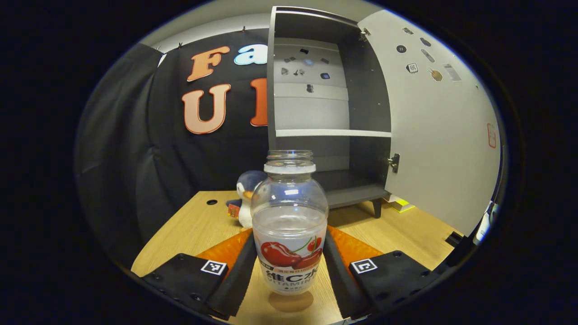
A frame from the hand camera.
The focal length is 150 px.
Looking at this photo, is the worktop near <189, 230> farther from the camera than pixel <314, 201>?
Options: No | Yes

Yes

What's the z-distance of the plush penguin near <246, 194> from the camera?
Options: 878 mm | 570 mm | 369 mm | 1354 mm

369 mm

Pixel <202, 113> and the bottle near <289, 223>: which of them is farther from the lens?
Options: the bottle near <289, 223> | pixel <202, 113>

pixel <202, 113>

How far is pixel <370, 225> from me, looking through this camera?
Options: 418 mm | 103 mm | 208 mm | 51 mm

418 mm

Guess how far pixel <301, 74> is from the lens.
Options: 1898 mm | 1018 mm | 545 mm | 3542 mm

545 mm

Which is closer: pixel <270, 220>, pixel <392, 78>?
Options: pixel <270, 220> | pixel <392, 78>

pixel <270, 220>

